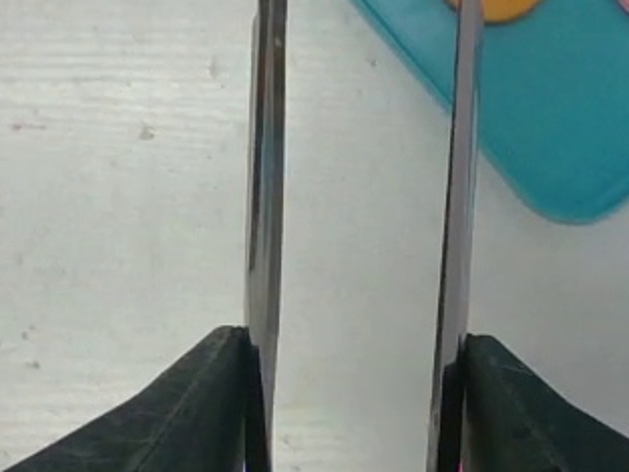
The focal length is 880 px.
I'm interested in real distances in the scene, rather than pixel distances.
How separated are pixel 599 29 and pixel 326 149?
0.103 metres

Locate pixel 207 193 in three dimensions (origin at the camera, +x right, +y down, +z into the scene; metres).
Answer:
(-0.036, -0.015, 0.304)

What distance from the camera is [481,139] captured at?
0.297 m

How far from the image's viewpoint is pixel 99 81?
30.4cm

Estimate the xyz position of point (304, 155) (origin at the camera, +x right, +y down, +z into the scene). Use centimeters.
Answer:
(-0.3, -2.8, 30.2)

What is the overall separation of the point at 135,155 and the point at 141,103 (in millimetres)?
18

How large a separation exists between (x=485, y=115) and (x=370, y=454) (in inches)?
4.91

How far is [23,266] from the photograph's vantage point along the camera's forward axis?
12.10 inches

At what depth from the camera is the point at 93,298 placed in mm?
307

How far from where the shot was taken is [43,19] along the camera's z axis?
0.997ft

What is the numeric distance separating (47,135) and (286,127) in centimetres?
8.2

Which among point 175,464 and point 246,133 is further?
point 246,133

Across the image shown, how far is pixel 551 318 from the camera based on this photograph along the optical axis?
0.301m

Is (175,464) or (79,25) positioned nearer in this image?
(175,464)

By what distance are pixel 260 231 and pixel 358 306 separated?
43mm

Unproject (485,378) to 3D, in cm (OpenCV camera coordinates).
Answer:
(2.3, 1.9, 11.6)

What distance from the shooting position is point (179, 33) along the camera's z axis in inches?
11.91

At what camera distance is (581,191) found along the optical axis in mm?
297

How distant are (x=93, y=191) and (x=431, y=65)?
124 mm

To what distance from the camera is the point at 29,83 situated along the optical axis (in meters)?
0.305

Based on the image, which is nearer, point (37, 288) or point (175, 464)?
point (175, 464)
